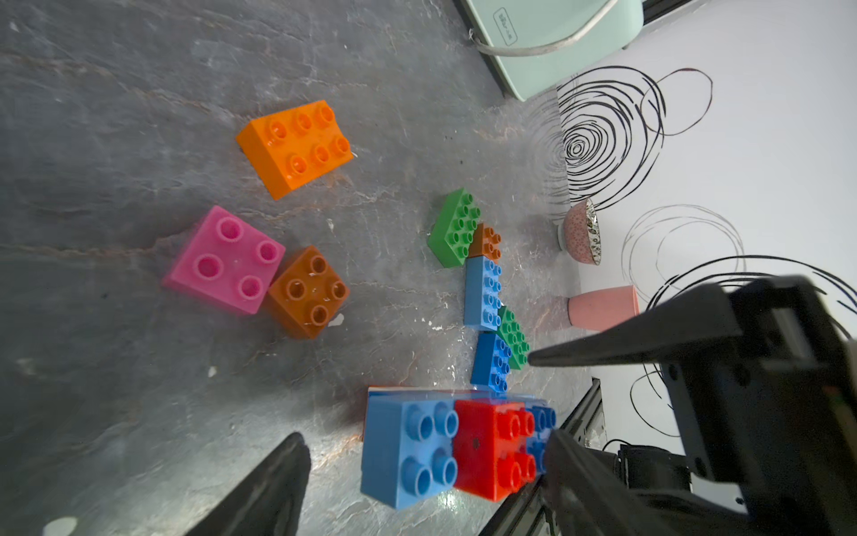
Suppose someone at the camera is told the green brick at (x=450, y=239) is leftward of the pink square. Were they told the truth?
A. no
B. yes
A.

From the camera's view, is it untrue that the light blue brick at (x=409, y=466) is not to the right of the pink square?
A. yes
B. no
A.

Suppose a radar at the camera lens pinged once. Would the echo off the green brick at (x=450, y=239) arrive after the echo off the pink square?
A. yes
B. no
A.

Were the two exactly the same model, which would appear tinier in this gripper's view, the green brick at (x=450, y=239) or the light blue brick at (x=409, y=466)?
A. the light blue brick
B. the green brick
B.

